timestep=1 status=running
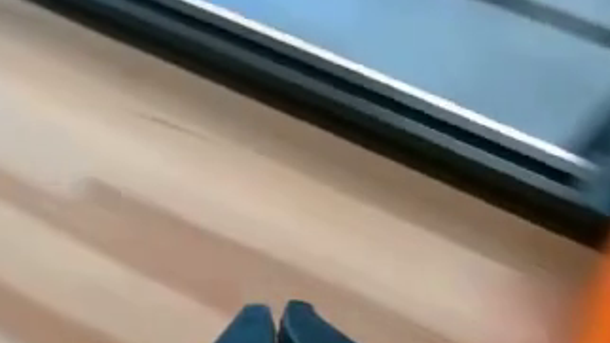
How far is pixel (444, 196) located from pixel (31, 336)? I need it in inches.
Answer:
~6.7 inches
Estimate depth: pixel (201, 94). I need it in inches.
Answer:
~10.8 inches
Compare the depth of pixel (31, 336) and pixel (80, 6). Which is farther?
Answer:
Pixel (80, 6)
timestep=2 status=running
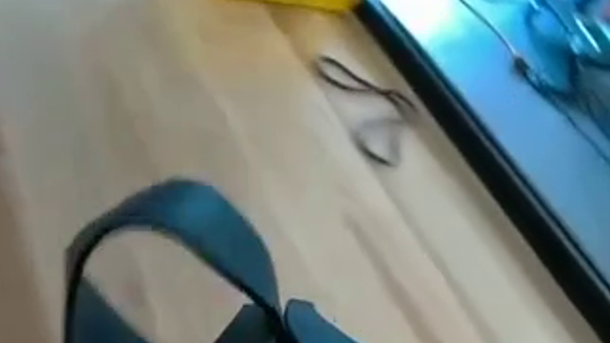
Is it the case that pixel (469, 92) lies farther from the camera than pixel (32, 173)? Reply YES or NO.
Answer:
YES
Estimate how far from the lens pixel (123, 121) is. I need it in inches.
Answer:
~12.8 inches
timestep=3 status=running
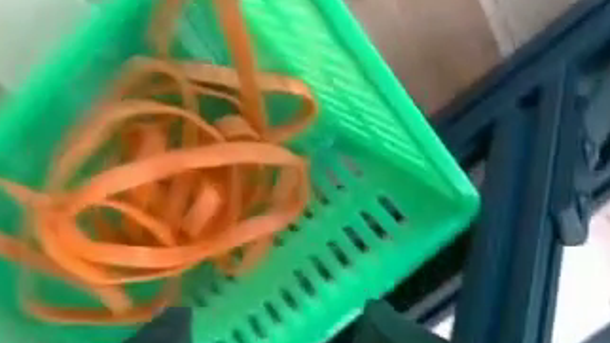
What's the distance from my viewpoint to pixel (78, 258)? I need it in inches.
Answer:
~6.7 inches
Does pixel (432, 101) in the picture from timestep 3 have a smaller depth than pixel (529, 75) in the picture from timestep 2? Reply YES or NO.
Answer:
YES
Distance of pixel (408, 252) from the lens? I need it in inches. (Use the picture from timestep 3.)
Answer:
~7.2 inches
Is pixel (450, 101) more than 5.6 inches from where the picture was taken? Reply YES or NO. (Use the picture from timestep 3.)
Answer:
YES
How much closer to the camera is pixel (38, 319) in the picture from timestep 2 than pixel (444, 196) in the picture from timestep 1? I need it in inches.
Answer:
1.5 inches
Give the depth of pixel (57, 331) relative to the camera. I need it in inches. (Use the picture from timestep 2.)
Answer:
~8.9 inches
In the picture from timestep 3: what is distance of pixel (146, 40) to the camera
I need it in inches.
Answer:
~6.8 inches
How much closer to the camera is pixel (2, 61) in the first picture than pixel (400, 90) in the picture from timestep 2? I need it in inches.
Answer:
8.8 inches
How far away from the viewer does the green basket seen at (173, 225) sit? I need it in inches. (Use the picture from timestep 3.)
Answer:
~7.3 inches
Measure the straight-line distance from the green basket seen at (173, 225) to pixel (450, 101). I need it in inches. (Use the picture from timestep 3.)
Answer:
~4.3 inches
